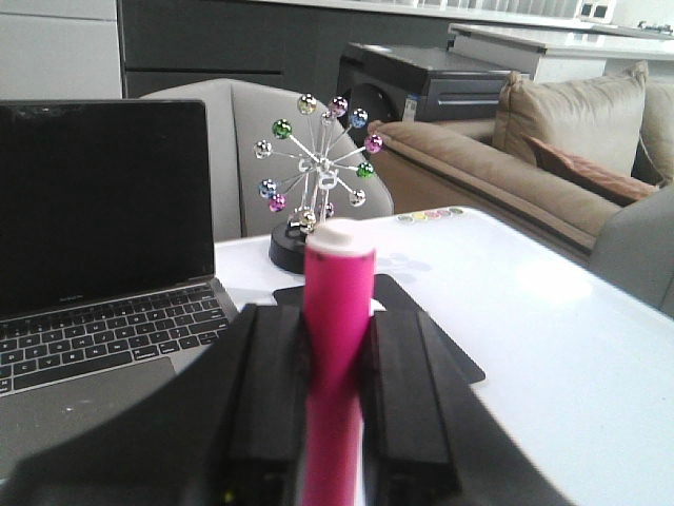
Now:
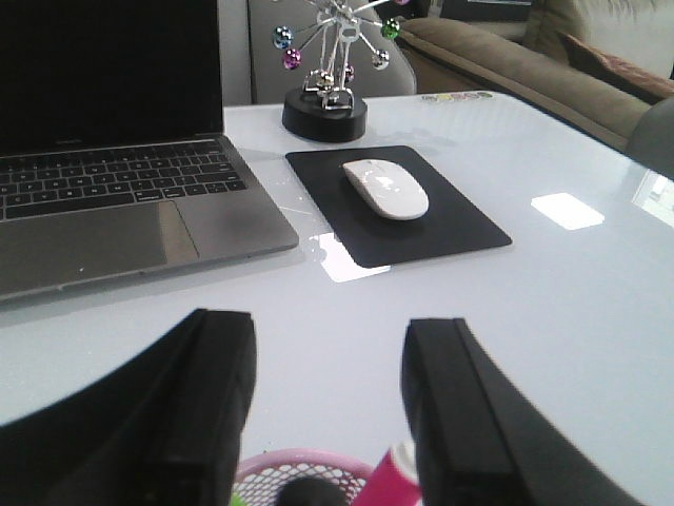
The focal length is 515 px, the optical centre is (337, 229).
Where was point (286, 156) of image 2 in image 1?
[274, 294]
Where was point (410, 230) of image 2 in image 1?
hidden
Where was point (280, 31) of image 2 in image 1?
[266, 183]
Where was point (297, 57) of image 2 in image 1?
[282, 201]
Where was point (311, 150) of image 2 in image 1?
[296, 285]
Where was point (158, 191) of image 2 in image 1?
[154, 347]
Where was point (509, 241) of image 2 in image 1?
[483, 376]
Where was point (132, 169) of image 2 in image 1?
[130, 323]
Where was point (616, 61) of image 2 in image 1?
[578, 161]
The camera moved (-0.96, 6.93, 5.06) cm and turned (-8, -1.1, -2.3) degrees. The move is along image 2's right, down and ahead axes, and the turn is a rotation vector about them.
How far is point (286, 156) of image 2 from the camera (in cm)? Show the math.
In image 1: (274, 294)
Lens distortion: small
Corrected for the turn = (274, 294) rotated by (8, 1.1, 2.3) degrees = (283, 219)
Shift in y = 219 − 156 = 63 px
Pixels from centre = 219 − 229 = -10 px
Depth = (focal length × move down − pixels from centre × move ahead) ÷ shift = (515 × 6.93 − (-10) × 5.06) ÷ 63 = (3568.95 − (-50.6)) ÷ 63 = 3619.55 ÷ 63 = 57.5 cm
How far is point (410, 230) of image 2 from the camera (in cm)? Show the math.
In image 1: hidden, so can't triangulate
Depth by eye ≈ 48.3 cm
